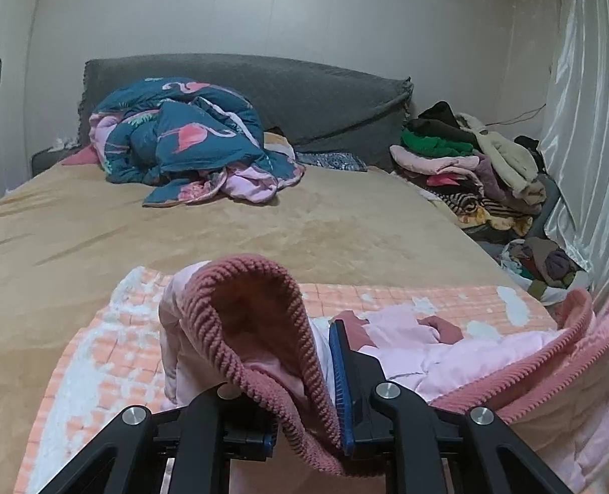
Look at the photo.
If I'm looking through this camera, how far away is the grey headboard @ (305,85)? I need it in m. Number only.
1.701

what is distance of point (317,218) to the camera
I need it in m. Number only.
0.948

What is the true 3D distance from point (181,27) to point (72,256)? I need it in m. Number only.
1.784

Locate a bed with one point.
(53,239)

Locate the flamingo-print quilt and estimate the distance from the camera (m).
(185,139), 0.935 metres

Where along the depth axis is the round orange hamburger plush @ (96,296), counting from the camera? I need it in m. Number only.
no round orange hamburger plush in view

